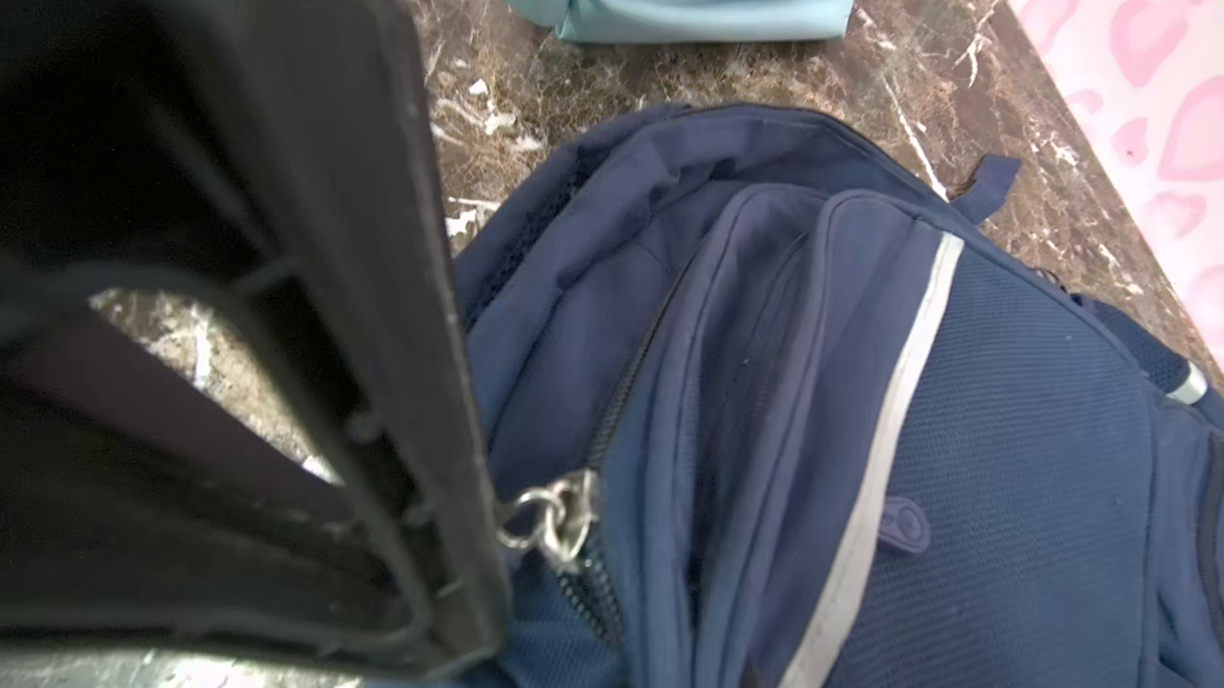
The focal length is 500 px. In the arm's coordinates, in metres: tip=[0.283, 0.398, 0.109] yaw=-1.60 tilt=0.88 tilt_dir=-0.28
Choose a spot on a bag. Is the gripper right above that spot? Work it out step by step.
Bag: at (904, 518)
Spot straight below the gripper: (674, 638)
Offset right in the image: about 0.067 m
Offset up in the image: about 0.022 m
Image right, in the arm's axes = (cos(yaw), sin(yaw)) = (cos(-1.60), sin(-1.60)) = (-0.029, -1.000)
Image up, in the arm's axes = (-sin(yaw), cos(yaw)) = (1.000, -0.029)
Move = offset right * image right + offset up * image up = 0.067 * (-0.029, -1.000) + 0.022 * (1.000, -0.029) = (0.020, -0.068) m
Goal = tip + move = (0.283, 0.398) + (0.020, -0.068) = (0.303, 0.330) m
Distance to move = sqrt(0.020^2 + (-0.068)^2) = 0.071 m
Lined up (within 0.02 m)? 0.071 >= 0.02, so no
